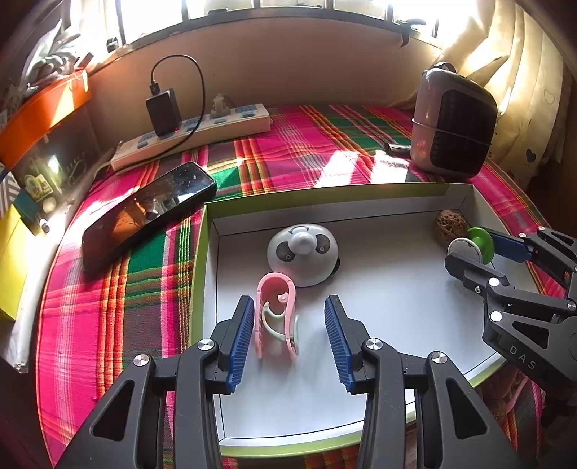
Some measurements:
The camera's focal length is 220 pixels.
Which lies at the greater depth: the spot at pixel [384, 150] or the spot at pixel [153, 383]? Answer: The spot at pixel [384, 150]
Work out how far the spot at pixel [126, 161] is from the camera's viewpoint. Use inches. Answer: Approx. 9.7 inches
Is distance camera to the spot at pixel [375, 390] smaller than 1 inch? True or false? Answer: False
